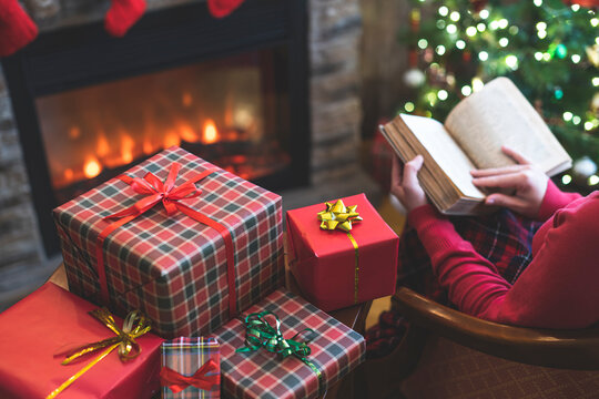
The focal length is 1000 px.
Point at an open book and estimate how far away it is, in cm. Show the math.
Pixel: (474, 144)
Endpoints: (403, 160), (547, 129)
Span in pixels = sqrt((547 - 403)^2 + (160 - 129)^2) = 147 px
True span: about 24.0 cm
Distance = focal length * true span / span in pixels = 1000 * 24.0 / 147 = 163.3 cm
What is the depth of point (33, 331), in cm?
133.0
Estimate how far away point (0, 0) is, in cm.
172.1
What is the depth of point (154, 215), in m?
1.350
